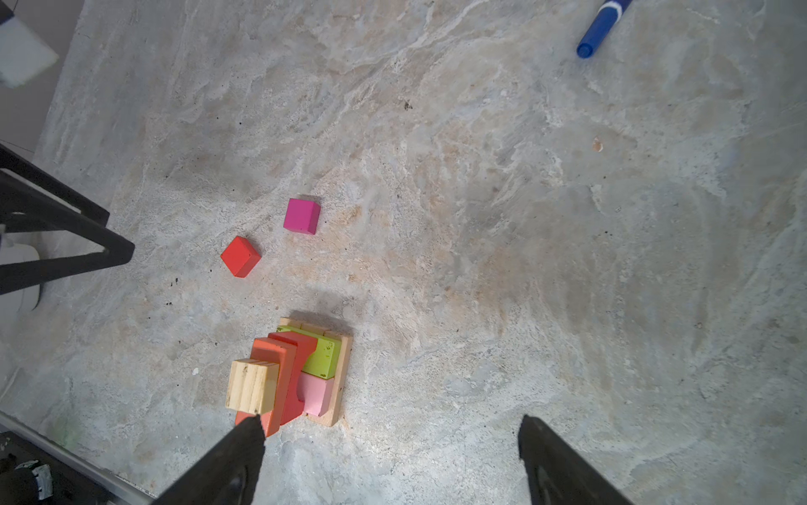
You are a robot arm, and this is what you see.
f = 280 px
With fingertips that can travel 10cm in a straight line, would the gripper fail to reach the red cube at [239, 256]? yep
Going sideways, which direction moves the gripper toward the magenta cube at [304, 211]: right or left? left
